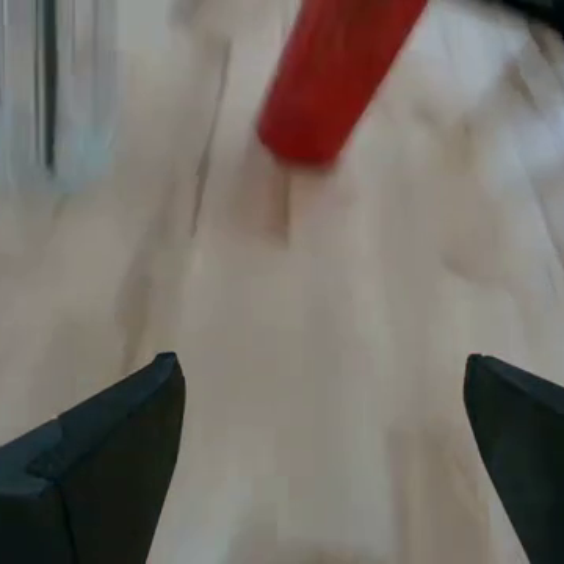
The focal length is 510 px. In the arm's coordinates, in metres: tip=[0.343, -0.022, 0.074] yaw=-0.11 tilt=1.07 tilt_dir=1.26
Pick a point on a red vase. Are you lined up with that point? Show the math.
Red vase: at (348, 33)
Spot straight below the gripper: (231, 490)
Gap right in the image ~ 0.020 m
Gap up in the image ~ 0.175 m
Image right, in the arm's axes = (cos(yaw), sin(yaw)) = (cos(-0.11), sin(-0.11)) = (0.994, -0.110)
Image up, in the arm's axes = (-sin(yaw), cos(yaw)) = (0.110, 0.994)
Move = gap right * image right + gap up * image up = 0.020 * (0.994, -0.110) + 0.175 * (0.110, 0.994) = (0.039, 0.172) m
New position = tip + move = (0.343, -0.022) + (0.039, 0.172) = (0.382, 0.150) m
Length of the move = sqrt(0.039**2 + 0.172**2) = 0.176 m
Lined up (within 0.02 m)? 0.176 >= 0.02, so no
